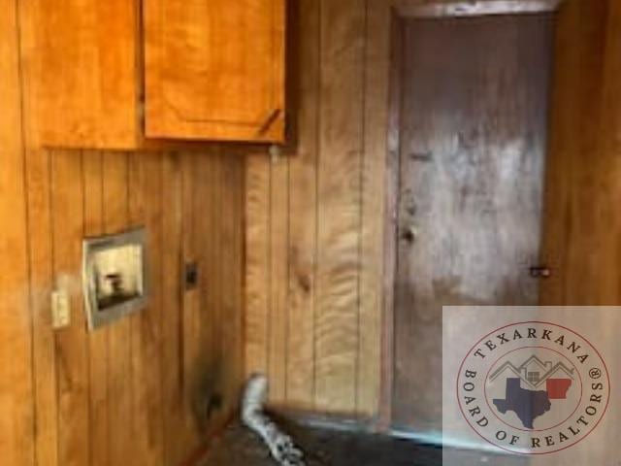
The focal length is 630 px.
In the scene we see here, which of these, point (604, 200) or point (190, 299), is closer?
point (604, 200)

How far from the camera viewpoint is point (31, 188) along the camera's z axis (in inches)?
64.6

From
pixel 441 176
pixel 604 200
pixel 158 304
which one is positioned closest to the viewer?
pixel 604 200

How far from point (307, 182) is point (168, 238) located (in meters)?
0.85

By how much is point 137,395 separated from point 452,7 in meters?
2.04

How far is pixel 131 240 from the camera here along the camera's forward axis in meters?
2.12

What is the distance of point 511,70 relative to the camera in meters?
2.70

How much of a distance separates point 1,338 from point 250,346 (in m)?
1.73

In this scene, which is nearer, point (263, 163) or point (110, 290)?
point (110, 290)

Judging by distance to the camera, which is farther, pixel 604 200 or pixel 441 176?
pixel 441 176

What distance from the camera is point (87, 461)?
1.95 meters

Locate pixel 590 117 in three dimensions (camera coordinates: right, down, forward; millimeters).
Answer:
(888, -365, 1995)

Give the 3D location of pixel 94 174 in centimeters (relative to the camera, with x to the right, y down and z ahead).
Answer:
(-66, -18, 191)

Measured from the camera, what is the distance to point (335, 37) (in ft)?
9.49

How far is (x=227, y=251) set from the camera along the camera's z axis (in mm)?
2969

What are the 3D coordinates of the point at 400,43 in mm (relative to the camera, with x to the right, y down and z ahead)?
(401, -847, 2809)

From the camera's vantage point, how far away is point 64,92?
1587 mm

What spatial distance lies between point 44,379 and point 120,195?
2.07ft

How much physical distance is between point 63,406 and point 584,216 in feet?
5.48

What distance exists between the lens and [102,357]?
6.56 feet

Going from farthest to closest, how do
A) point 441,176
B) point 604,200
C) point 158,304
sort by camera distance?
point 441,176, point 158,304, point 604,200

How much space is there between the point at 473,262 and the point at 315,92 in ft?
3.51

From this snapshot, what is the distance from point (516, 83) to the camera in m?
2.70
